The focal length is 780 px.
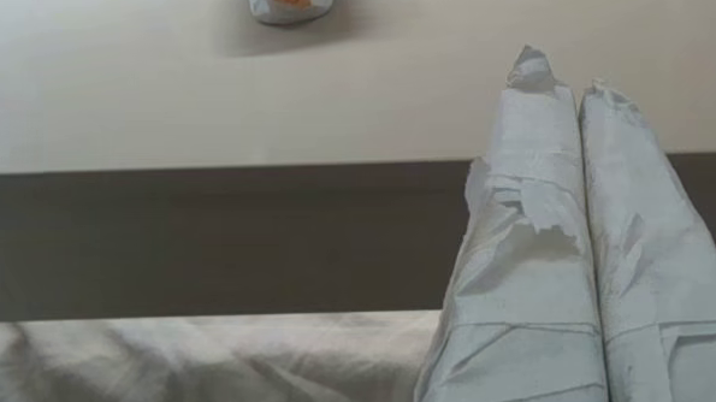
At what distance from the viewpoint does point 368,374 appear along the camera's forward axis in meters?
0.620

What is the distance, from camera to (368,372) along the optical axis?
620 mm

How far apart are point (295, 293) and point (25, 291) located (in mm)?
121

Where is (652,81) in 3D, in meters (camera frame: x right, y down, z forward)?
(0.123, -0.050, 0.309)

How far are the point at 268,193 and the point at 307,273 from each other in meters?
0.050

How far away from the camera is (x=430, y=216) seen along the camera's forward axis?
0.314 metres

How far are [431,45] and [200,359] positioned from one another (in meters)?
0.391

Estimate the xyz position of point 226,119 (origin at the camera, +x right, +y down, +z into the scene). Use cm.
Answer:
(-5.1, -3.4, 33.2)

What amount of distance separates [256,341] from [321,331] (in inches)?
2.02

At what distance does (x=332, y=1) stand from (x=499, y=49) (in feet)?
0.318

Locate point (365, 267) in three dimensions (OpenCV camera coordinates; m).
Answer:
(0.005, 0.028, 0.342)

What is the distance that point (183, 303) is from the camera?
37.7cm

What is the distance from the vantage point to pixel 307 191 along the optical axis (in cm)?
31.3

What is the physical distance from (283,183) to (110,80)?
109 mm

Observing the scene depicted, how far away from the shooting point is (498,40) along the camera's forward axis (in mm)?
349

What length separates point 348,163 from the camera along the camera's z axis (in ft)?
0.986

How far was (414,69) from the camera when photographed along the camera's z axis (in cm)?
34.0

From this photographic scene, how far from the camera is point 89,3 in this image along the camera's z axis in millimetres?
426

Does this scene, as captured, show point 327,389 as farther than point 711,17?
Yes

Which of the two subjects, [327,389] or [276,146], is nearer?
[276,146]
